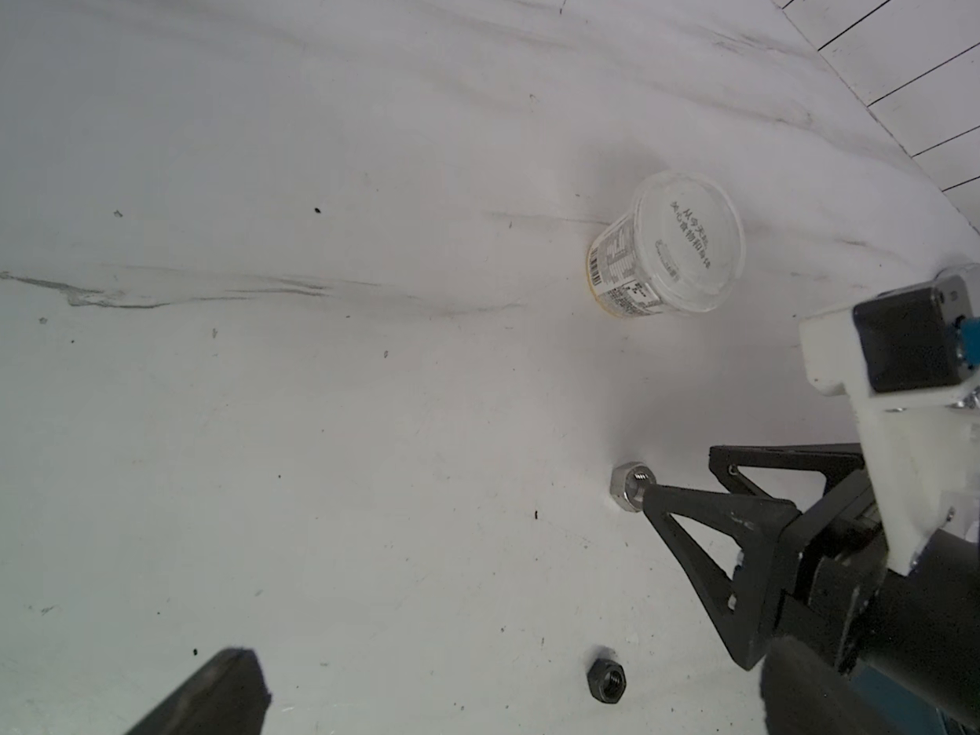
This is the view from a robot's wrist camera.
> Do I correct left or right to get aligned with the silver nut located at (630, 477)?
Right
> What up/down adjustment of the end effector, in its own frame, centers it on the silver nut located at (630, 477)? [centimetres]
Down: 10.1 cm
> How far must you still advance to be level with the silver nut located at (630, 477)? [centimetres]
18.1 cm
